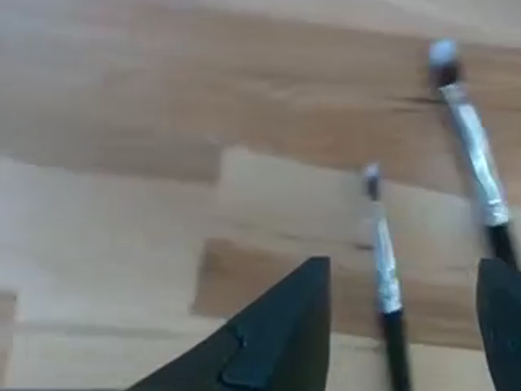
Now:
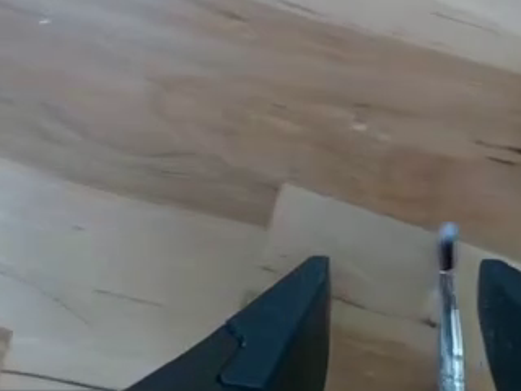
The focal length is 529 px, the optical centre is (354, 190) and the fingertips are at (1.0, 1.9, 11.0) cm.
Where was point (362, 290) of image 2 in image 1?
[302, 225]
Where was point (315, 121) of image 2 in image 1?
[242, 93]
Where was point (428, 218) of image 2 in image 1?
[347, 161]
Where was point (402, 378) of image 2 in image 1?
[347, 293]
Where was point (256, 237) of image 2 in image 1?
[208, 193]
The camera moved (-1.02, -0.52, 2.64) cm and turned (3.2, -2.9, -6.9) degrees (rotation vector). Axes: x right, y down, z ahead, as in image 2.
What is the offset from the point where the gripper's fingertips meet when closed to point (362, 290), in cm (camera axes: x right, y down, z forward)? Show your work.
Match in image 1: (302, 225)
Lens distortion: small
Corrected for the turn = (302, 225) rotated by (-3.2, 2.9, 6.9) degrees = (323, 250)
Shift in y = 250 - 290 = -40 px
Pixels from centre = 250 - 190 = 60 px
Depth = (focal length * move down - pixels from centre * move ahead) / shift = (529 * (-0.52) - 60 * 2.64) / (-40) = (-275.08 - 158.4) / (-40) = -433.48 / (-40) = 10.8 cm
Right of the camera = (x - centre x) * depth / focal length = (362 - 354) * 10.8 / 529 = 0.2 cm
Down from the camera = (y - centre y) * depth / focal length = (290 - 190) * 10.8 / 529 = 2.0 cm
From the fingertips = (right, down, depth) - fingertips = (0.2, 2.0, 10.8) - (1.0, 1.9, 11.0) = (-0.8, 0.1, -0.2) cm
Between the fingers? yes
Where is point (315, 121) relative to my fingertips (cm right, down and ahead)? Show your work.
Match in image 1: (242, 93)
Lens distortion: small
Corrected for the turn = (242, 93) rotated by (-3.2, 2.9, 6.9) degrees = (281, 113)
Shift in x = 281 - 315 = -34 px
Pixels from centre = 281 - 354 = -73 px
Depth = (focal length * move right - pixels from centre * move ahead) / shift = (529 * (-1.02) - (-73) * 2.64) / (-34) = (-539.58 - (-192.72)) / (-34) = -346.86 / (-34) = 10.2 cm
Right of the camera = (x - centre x) * depth / focal length = (315 - 354) * 10.2 / 529 = -0.8 cm
Down from the camera = (y - centre y) * depth / focal length = (121 - 190) * 10.2 / 529 = -1.3 cm
From the fingertips = (right, down, depth) - fingertips = (-0.8, -1.3, 10.2) - (1.0, 1.9, 11.0) = (-1.8, -3.2, -0.8) cm
Between the fingers? no
